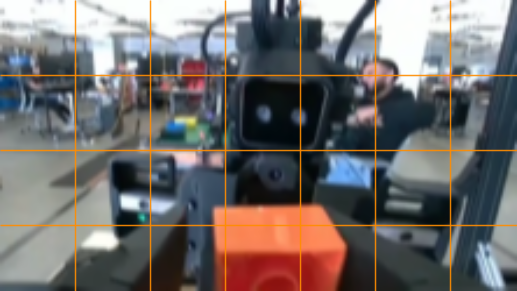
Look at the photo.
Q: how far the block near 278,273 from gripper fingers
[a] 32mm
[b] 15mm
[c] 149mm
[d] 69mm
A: [a] 32mm
